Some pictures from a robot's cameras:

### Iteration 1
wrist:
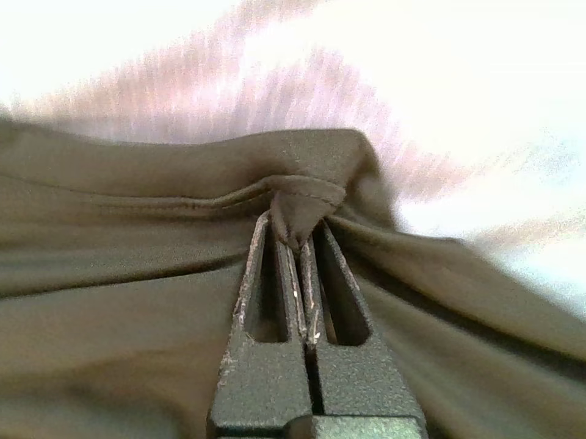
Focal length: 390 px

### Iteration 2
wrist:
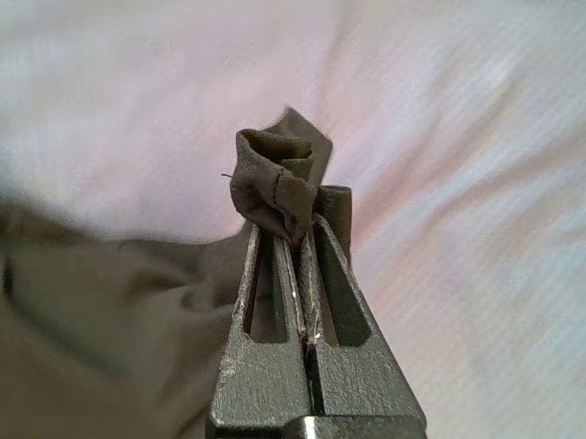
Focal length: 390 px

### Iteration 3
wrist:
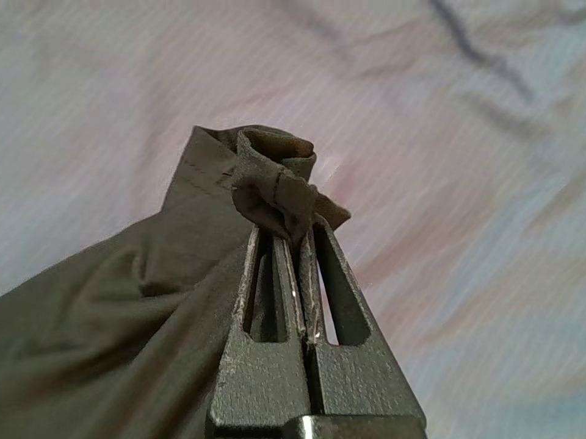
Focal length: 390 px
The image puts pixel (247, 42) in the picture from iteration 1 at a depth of 14.1 centimeters.
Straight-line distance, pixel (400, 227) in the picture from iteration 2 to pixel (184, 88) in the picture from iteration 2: 21.1 centimeters.
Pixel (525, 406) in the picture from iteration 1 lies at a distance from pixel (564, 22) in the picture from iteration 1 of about 13.7 centimeters.
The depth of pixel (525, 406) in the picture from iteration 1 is 14.7 centimeters.
